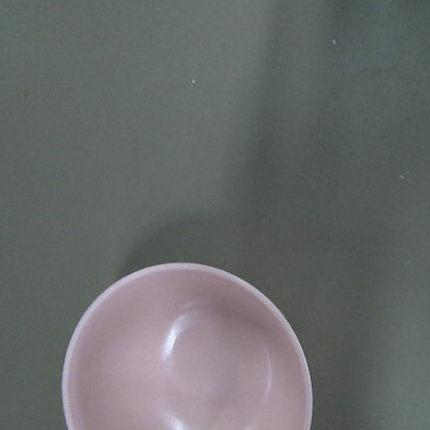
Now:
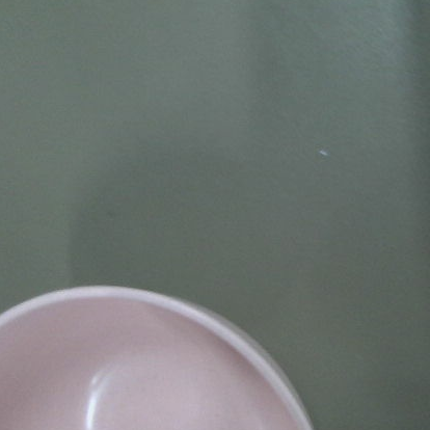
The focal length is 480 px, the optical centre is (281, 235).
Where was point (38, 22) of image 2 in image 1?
out of view
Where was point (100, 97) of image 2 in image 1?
[47, 21]
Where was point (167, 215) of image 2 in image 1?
[78, 118]
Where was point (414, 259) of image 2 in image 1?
[248, 181]
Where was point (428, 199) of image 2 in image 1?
[264, 140]
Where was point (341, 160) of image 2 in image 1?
[211, 100]
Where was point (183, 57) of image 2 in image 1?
[115, 4]
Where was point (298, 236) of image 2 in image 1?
[170, 150]
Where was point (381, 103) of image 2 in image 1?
[246, 66]
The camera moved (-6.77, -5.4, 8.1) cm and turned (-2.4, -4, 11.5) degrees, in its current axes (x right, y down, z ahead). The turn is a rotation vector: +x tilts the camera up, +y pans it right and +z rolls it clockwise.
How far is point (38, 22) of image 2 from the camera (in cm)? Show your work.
Match in image 1: out of view, so can't triangulate
Estimated depth ≈ 24.7 cm
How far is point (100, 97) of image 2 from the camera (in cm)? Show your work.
Match in image 1: (47, 21)
Lens distortion: small
With the camera's turn undone = (47, 21) rotated by (2.4, 4, -11.5) degrees = (45, 52)
Disparity in x = 45 - 100 = -55 px
Pixels from centre = 45 - 281 = -236 px
Depth = (focal length * move right - pixels from centre * move ahead) / disparity = (480 * (-6.77) - (-236) * 8.1) / (-55) = (-3249.6 - (-1911.6)) / (-55) = -1338 / (-55) = 24.3 cm
